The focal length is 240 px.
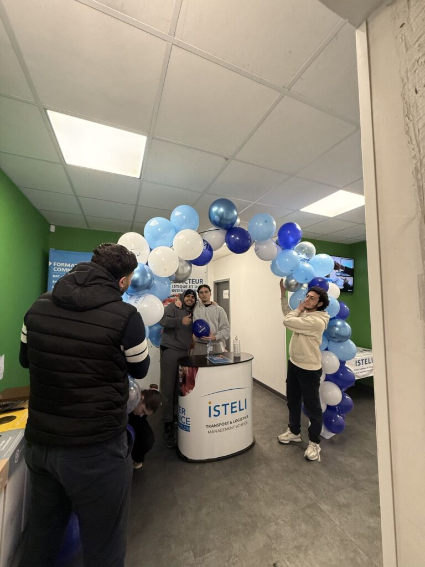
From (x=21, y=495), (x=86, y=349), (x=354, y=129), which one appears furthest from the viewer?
(x=354, y=129)

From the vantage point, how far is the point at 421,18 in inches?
19.1

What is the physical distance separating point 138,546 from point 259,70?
2869 mm

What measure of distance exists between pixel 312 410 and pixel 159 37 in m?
2.96

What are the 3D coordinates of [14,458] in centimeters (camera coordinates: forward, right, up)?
(129, -107, -95)

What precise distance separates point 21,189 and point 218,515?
344 centimetres

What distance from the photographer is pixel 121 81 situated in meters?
1.32

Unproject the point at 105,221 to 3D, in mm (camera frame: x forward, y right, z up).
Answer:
(3469, -1560, 911)

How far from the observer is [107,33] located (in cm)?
110

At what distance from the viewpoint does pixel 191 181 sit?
2375 mm

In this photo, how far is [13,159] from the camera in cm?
199

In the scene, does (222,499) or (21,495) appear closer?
(21,495)

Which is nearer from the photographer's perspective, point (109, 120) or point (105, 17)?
point (105, 17)

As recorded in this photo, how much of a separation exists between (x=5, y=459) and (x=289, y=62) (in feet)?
8.19

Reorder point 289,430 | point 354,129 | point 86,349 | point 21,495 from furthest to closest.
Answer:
point 289,430 → point 354,129 → point 21,495 → point 86,349

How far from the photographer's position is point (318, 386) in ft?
7.64

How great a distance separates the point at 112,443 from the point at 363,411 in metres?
3.68

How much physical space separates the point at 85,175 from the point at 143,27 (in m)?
1.48

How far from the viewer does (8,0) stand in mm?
981

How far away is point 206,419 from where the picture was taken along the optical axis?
224 centimetres

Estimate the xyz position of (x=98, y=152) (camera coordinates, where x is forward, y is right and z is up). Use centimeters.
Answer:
(200, -96, 110)

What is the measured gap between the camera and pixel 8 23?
106cm

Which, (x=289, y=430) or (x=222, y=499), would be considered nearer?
(x=222, y=499)
